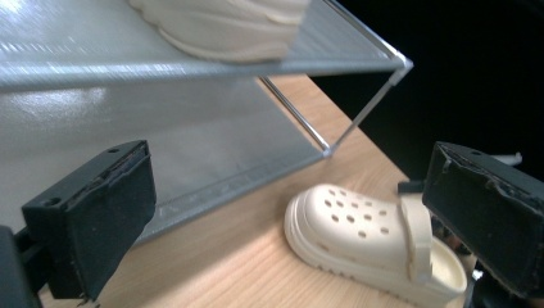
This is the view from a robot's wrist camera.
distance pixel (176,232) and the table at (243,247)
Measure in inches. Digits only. 2.9
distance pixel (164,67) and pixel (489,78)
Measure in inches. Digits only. 24.4
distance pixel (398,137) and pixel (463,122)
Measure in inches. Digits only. 5.4
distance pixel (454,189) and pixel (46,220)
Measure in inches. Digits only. 3.8
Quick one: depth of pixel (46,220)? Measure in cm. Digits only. 5.3
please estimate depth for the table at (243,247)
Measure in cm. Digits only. 31.1
